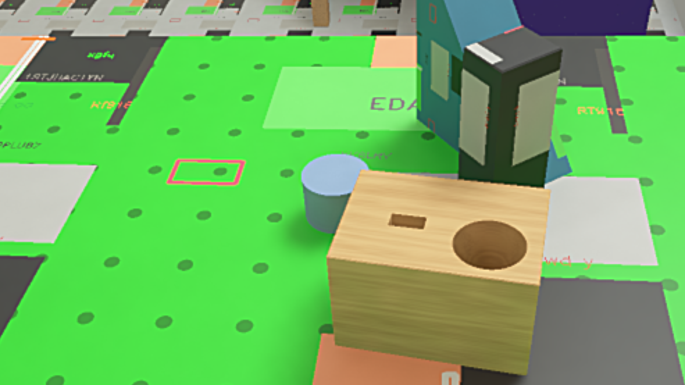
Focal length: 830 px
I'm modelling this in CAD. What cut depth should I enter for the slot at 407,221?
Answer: About 7 mm.
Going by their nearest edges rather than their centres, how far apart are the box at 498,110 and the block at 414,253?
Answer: About 16 mm.
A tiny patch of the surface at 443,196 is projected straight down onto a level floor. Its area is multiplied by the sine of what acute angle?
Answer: About 90°.
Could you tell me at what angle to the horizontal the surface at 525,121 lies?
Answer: About 90°.
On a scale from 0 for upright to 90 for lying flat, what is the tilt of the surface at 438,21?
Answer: About 0°.
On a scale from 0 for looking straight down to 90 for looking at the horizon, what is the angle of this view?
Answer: About 52°.
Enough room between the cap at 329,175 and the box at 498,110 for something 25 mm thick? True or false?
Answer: True.
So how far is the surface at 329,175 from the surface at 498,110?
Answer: About 111 mm.
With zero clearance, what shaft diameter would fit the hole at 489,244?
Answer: About 33 mm.
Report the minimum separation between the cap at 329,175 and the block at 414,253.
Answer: About 22 mm.
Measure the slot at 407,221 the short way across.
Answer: About 9 mm.
